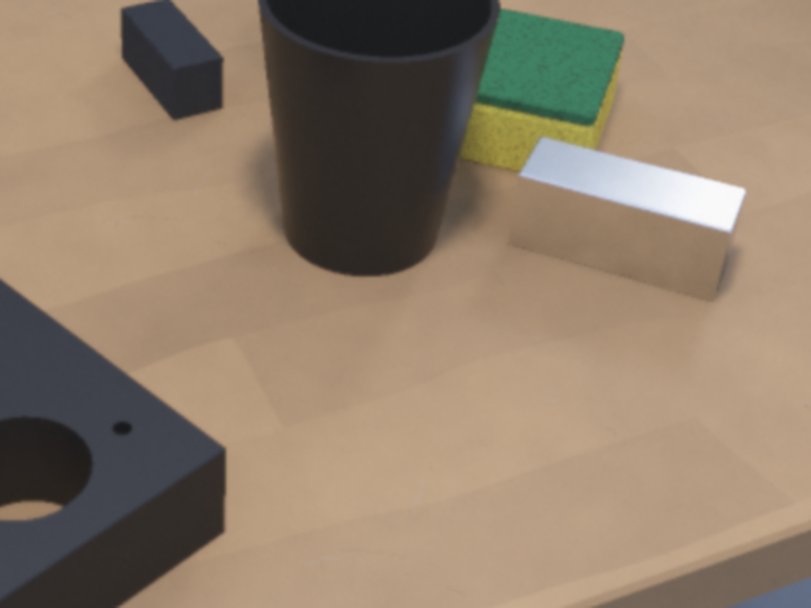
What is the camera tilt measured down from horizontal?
39°

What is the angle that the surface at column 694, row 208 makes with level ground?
1°

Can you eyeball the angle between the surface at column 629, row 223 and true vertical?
0°

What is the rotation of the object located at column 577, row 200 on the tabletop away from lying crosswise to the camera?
20°

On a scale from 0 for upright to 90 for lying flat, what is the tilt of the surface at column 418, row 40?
7°

